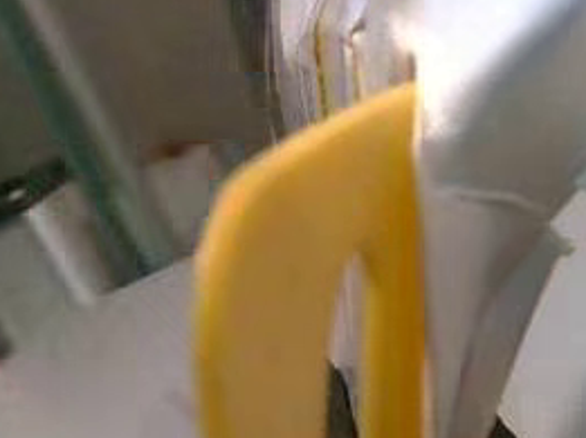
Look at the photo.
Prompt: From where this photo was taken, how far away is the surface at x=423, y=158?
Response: 6.1 centimetres from the camera.

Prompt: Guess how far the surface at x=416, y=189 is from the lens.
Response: Roughly 6.2 centimetres.

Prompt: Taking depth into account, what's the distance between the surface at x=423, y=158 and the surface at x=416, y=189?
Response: roughly 0.2 centimetres

